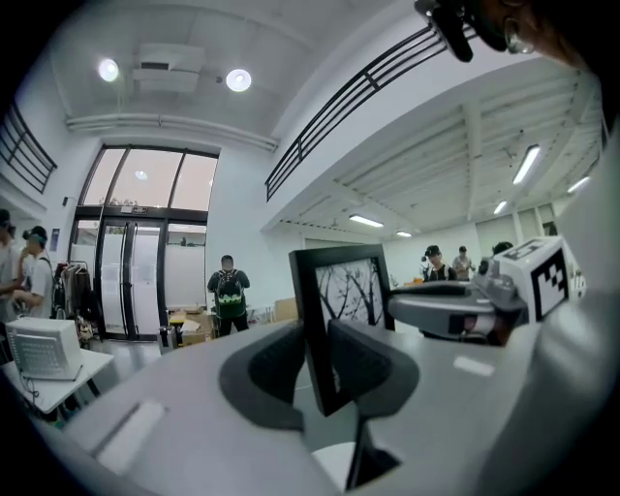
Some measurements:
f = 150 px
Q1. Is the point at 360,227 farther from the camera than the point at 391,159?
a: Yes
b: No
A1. a

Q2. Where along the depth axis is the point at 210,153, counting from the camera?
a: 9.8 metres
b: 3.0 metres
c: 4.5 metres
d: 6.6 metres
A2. b

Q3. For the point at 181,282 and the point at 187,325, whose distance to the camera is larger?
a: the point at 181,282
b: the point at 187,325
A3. a

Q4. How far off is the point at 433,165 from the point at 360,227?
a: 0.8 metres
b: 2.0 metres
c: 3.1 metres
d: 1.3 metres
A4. c

